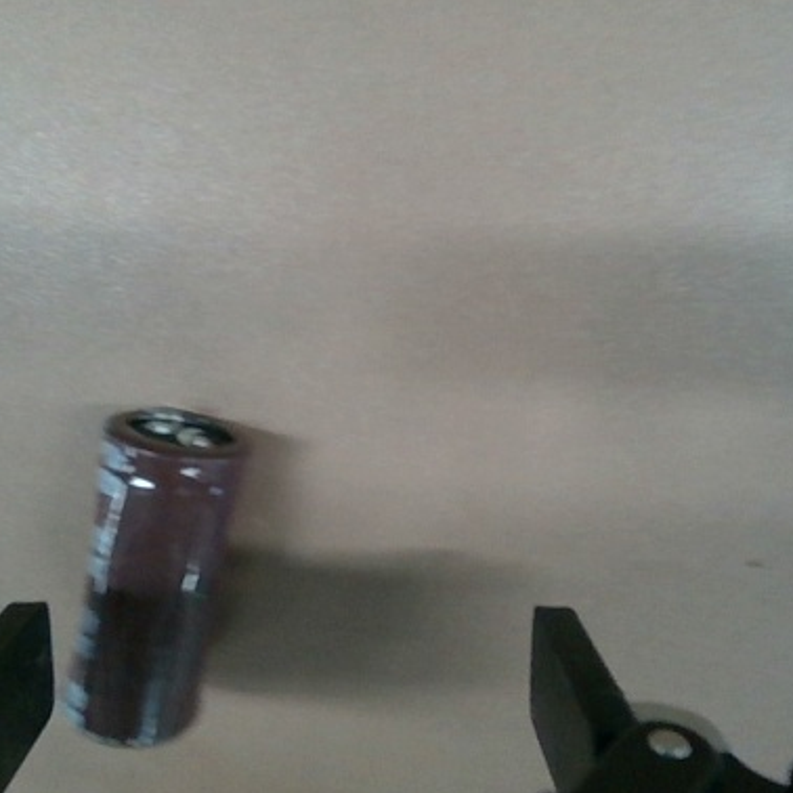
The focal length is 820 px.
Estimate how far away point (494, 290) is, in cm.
16.8
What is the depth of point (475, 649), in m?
0.178
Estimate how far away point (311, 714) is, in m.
0.184
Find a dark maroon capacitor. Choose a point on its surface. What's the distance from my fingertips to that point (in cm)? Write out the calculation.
Where the fingertips would meet: pixel (291, 649), depth ≈ 16.4 cm
Dark maroon capacitor: pixel (170, 475), depth ≈ 15.3 cm
Ahead = object depth - fingertip depth = 15.3 - 16.4 = -1.1 cm
Right of the fingertips ≈ -2.2 cm
Down from the fingertips ≈ -3.7 cm
Total distance = √(ahead² + right² + down²) = √((-1.1)² + (-2.2)² + (-3.7)²) = 4.4 cm
